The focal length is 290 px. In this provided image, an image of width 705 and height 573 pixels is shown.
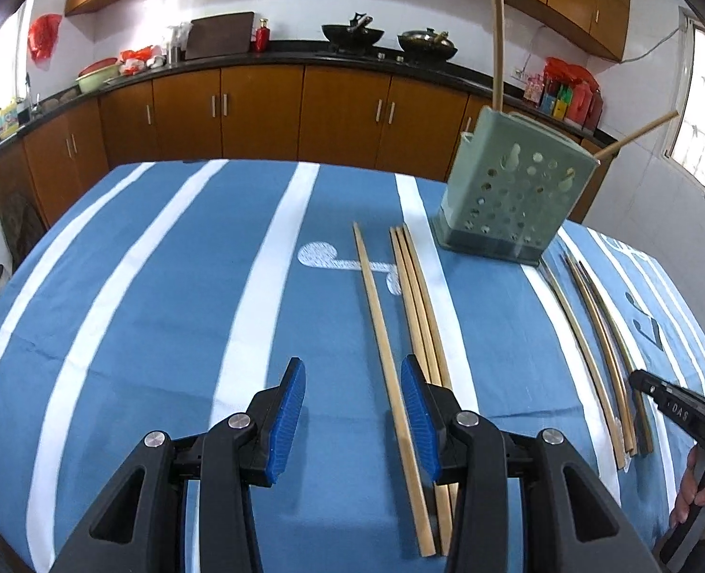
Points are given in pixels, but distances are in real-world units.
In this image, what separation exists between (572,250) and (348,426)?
1.296 ft

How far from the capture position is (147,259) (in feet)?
0.690

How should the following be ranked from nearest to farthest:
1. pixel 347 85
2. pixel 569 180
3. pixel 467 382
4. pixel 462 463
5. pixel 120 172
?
pixel 462 463
pixel 467 382
pixel 569 180
pixel 120 172
pixel 347 85

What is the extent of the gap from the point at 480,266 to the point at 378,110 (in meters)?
1.172

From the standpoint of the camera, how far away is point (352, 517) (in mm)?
111

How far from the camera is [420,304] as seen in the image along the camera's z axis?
0.213 m

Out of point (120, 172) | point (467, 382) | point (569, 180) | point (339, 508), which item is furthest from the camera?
point (120, 172)

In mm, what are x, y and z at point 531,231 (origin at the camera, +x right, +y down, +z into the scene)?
(182, -56, 256)

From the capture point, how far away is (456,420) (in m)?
0.075

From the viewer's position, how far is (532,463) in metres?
0.061

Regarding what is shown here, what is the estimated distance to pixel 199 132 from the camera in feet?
3.718

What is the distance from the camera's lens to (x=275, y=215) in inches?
10.87

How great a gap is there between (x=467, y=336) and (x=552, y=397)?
0.085 meters

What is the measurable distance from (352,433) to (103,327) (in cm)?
19.0

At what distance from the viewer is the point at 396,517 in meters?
0.112

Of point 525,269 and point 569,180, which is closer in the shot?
point 569,180

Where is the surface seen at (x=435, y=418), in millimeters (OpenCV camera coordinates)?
(25, 39, 79)

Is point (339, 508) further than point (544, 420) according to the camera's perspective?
No

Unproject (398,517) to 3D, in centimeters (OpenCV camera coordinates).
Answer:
(2.3, 11.6, 11.2)

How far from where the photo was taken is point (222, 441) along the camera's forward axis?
0.065 metres

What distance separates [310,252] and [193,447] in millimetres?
192

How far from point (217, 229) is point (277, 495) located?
22.4cm

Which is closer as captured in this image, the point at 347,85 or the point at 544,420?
the point at 544,420
